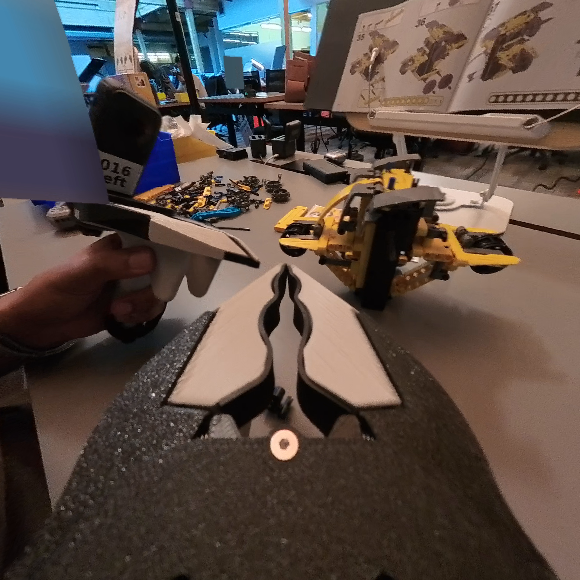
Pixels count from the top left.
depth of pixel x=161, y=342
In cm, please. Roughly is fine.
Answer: Roughly 24 centimetres
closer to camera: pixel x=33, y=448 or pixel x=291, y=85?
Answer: Pixel x=33, y=448
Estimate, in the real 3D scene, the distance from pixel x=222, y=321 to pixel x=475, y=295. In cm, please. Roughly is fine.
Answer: Roughly 29 centimetres
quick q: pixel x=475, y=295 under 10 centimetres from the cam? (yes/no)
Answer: No
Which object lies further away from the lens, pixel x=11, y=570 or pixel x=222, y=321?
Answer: Pixel x=11, y=570
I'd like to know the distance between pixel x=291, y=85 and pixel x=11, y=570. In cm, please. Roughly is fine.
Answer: Roughly 254 centimetres
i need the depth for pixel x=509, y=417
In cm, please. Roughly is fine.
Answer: Roughly 17 centimetres
